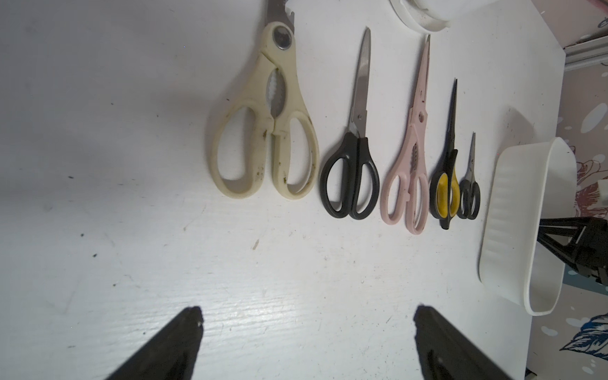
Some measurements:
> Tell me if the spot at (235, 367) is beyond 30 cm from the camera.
No.
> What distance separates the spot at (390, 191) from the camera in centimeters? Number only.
25.6
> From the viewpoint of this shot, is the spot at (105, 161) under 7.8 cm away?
No.
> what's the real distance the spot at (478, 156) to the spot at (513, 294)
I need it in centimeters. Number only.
18.8
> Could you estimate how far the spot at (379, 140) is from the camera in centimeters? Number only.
24.2
